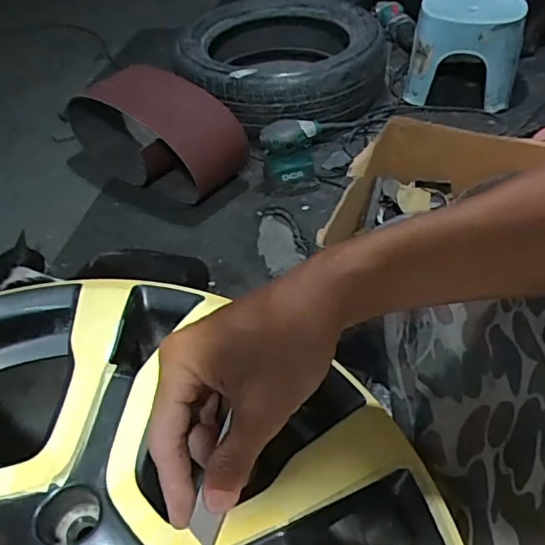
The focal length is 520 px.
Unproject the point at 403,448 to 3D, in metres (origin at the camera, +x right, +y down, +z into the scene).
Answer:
(0.080, 0.107, 0.320)

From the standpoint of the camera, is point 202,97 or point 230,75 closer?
point 202,97

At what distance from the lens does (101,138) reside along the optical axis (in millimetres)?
1243

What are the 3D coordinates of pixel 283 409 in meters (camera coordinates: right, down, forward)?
(0.006, 0.068, 0.261)

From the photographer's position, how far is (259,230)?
3.440ft

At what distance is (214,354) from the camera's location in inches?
10.17

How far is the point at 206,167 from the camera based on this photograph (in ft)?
3.513

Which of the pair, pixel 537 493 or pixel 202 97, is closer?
pixel 537 493

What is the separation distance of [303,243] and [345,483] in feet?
2.366

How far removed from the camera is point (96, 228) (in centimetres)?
103.7

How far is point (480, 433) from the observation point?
0.352 meters

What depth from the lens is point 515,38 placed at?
46.75 inches

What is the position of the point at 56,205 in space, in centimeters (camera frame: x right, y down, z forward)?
(-44.2, -13.7, 107.4)

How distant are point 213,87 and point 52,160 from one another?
1.347 feet

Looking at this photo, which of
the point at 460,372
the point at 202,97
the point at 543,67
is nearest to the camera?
the point at 460,372

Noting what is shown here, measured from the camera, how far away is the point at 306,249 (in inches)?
39.07

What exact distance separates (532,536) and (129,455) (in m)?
0.254

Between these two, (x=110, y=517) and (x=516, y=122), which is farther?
(x=516, y=122)

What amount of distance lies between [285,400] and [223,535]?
0.091 metres

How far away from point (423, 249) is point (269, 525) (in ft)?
0.557

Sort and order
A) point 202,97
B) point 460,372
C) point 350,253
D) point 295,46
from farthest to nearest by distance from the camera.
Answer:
1. point 295,46
2. point 202,97
3. point 460,372
4. point 350,253

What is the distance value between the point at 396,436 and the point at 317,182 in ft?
2.819

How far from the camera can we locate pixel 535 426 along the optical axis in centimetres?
34.2
